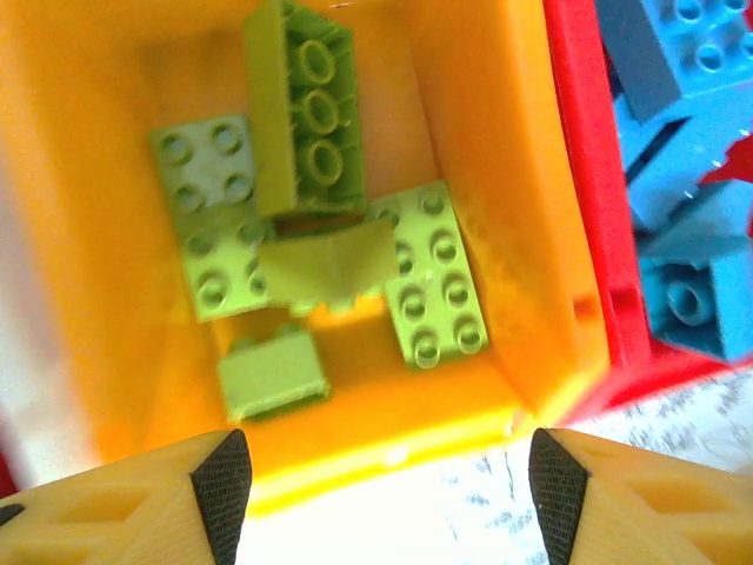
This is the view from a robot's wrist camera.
| the longer green lego @ (299, 52) axial distance ahead of gripper | 8.4 cm |
| the orange-yellow bin @ (455, 85) observed depth | 13.9 cm |
| sideways move to the longer green lego @ (299, 52) | left by 2.6 cm |
| Hand cam up/down from the gripper's centerline for the orange-yellow bin @ (455, 85) | up |
| the small green lego @ (432, 300) distance from fingertips | 7.5 cm |
